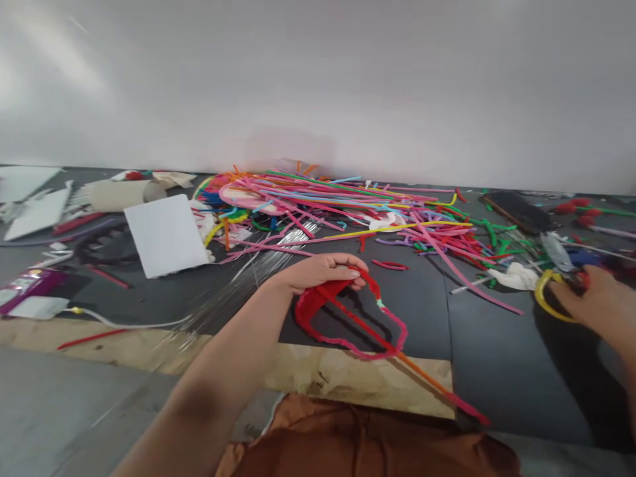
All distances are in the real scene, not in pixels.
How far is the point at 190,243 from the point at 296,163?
0.34 m

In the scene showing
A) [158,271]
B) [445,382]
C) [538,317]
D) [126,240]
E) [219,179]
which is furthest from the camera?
[219,179]

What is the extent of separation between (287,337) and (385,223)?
32.0 cm

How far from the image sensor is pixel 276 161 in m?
0.54

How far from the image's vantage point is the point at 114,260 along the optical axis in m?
0.44

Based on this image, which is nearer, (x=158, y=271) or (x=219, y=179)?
(x=158, y=271)

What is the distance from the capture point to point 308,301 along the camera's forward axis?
327 mm

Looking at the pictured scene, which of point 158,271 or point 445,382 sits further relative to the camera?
point 158,271

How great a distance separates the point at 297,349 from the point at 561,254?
1.592ft

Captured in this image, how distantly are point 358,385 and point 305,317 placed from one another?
0.13m

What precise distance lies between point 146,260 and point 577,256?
76.4 centimetres

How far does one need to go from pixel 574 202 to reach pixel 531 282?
320mm

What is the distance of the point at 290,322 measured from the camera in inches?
12.90

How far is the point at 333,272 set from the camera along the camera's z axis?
0.30 meters

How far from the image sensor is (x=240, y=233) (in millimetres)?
459

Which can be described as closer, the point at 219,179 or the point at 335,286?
the point at 335,286

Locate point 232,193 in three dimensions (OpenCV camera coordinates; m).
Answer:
(-0.179, -0.127, 0.472)

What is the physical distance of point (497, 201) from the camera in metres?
0.44

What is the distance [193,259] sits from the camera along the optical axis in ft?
1.30

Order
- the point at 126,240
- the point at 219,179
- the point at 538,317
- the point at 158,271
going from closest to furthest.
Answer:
the point at 538,317 < the point at 158,271 < the point at 126,240 < the point at 219,179

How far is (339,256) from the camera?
0.33 m

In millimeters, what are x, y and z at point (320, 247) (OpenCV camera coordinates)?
(7, 25, 421)

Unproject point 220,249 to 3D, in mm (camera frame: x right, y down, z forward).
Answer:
(-194, 31, 445)
